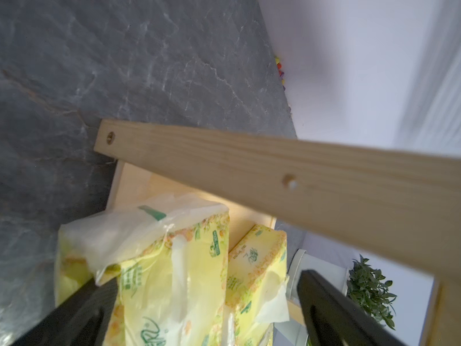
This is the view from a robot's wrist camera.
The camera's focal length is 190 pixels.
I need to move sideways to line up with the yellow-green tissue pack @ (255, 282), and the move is 0.052 metres right.
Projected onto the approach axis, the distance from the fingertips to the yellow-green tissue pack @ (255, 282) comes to 0.063 metres.
